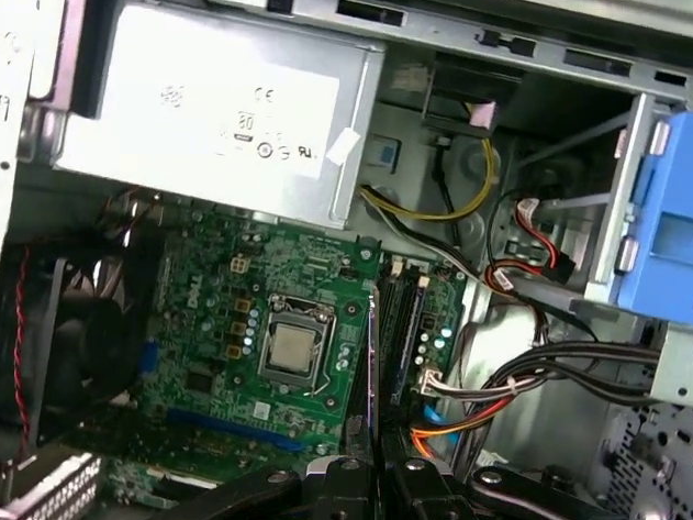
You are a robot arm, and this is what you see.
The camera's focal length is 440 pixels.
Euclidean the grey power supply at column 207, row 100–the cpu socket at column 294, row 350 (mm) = 200
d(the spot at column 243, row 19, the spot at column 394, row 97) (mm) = 154
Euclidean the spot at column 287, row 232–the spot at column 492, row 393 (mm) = 183
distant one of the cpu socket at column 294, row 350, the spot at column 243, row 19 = cpu socket at column 294, row 350
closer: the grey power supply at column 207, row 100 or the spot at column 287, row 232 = grey power supply at column 207, row 100
